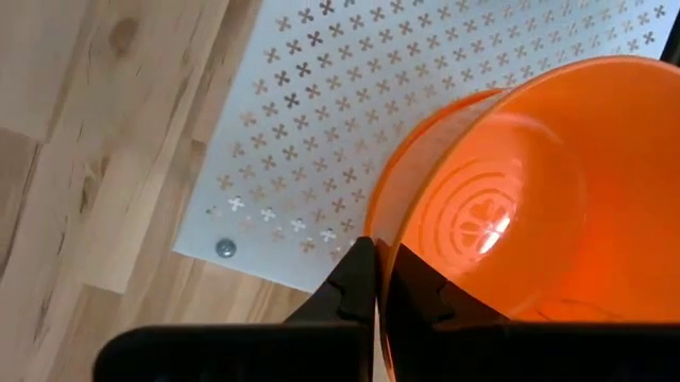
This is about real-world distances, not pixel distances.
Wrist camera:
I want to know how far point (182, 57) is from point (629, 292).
0.324 metres

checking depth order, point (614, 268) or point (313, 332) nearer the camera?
point (313, 332)

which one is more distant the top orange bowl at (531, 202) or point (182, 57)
point (182, 57)

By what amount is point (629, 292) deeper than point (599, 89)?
0.025 metres

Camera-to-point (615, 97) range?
0.112 metres

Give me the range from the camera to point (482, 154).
0.131 metres

